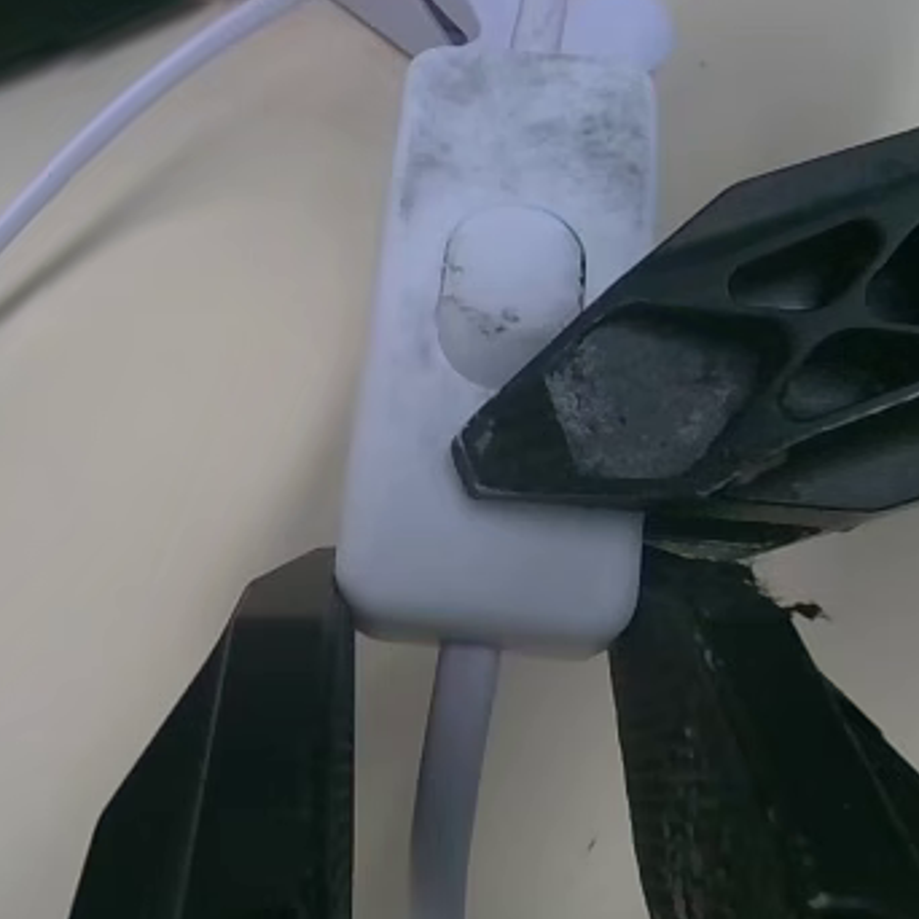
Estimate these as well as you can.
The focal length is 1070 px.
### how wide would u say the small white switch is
Side to side, the width of the small white switch is about 0.6 inches.

